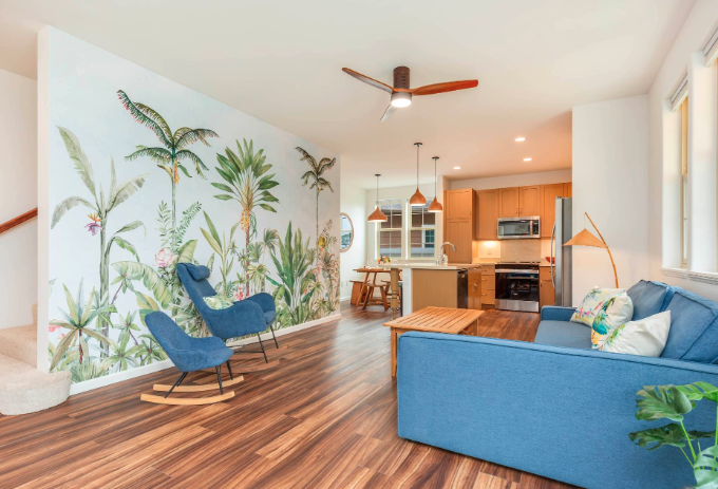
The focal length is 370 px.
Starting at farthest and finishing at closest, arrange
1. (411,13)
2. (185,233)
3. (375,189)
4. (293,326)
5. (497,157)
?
(375,189) → (497,157) → (293,326) → (185,233) → (411,13)

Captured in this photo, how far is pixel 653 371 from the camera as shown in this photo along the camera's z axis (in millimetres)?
1521

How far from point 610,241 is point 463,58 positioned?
2624 millimetres

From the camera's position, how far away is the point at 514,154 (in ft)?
20.6

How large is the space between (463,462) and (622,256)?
3310 mm

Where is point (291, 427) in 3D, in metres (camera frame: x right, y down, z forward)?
(-0.43, 1.17, 2.36)

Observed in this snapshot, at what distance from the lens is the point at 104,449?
210 centimetres

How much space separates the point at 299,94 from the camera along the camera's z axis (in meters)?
3.97

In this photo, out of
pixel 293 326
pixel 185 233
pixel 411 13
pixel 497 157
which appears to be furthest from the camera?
pixel 497 157

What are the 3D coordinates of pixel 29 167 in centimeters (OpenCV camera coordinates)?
(-323, -75, 361)

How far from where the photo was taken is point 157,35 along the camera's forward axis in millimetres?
2924

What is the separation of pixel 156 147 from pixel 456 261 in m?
6.08

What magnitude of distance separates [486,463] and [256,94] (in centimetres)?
387

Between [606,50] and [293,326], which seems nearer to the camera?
[606,50]

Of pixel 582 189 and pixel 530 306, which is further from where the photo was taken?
pixel 530 306

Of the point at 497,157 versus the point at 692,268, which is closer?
the point at 692,268

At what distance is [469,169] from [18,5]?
6694 mm

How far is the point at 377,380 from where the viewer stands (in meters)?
3.20

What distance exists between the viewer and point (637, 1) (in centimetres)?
249

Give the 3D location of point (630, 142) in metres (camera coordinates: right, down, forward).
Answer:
(2.97, -1.12, 4.03)

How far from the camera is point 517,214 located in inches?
298

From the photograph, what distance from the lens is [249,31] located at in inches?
112

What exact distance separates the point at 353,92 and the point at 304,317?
3.19 metres
